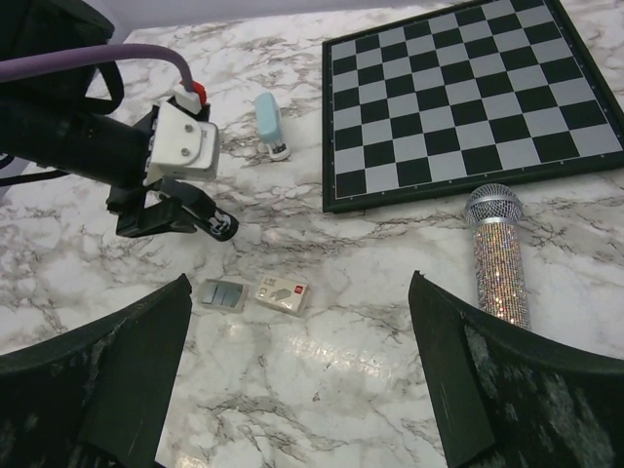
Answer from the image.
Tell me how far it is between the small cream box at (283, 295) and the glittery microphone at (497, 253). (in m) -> 0.211 m
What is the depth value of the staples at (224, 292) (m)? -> 0.431 m
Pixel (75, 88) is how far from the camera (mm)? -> 270 mm
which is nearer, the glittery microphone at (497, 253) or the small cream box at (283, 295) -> The glittery microphone
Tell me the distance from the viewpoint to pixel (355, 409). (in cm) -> 34.3 cm
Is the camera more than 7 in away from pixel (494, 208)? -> Yep
